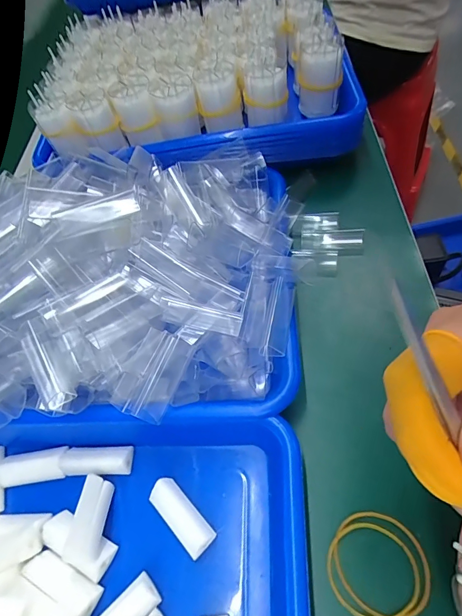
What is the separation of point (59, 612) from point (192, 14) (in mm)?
561

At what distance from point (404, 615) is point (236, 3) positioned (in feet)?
1.919

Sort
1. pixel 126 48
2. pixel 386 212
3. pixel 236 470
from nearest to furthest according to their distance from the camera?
pixel 236 470
pixel 386 212
pixel 126 48

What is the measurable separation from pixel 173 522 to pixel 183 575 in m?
0.027

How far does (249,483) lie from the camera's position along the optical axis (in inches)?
9.34

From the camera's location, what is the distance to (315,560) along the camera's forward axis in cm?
21.4

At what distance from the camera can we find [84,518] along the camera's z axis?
0.233 meters

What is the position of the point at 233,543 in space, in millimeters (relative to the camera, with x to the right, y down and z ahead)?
(2, 140, 222)

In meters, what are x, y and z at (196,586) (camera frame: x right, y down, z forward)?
(-0.019, 0.157, 0.211)

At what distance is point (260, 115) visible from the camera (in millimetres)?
360

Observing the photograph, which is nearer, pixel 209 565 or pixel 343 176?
pixel 209 565

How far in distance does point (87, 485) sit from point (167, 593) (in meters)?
0.079

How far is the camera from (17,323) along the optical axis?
26.1 cm

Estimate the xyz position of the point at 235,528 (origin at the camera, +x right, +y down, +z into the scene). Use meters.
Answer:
(0.003, 0.133, 0.226)

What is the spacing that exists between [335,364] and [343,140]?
0.221m

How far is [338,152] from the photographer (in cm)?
36.6

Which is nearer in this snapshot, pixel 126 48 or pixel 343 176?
pixel 343 176

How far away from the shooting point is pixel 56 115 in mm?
374

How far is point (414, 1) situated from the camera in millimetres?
869

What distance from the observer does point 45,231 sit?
27.7cm

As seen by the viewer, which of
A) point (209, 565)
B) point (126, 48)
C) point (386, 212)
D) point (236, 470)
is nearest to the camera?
point (209, 565)

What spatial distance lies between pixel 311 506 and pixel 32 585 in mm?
165

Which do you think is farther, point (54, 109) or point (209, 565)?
point (54, 109)
